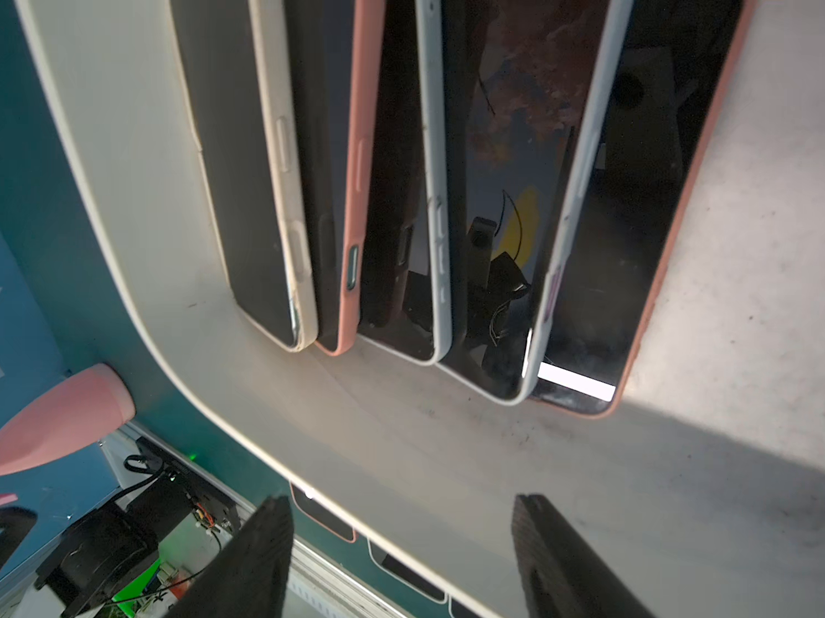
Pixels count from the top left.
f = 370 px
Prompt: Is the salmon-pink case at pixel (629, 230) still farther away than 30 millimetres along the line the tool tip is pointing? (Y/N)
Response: Y

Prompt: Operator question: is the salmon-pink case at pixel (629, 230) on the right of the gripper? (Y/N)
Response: Y

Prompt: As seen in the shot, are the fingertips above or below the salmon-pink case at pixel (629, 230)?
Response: below

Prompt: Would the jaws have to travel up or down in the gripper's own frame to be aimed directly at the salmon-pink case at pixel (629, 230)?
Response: up

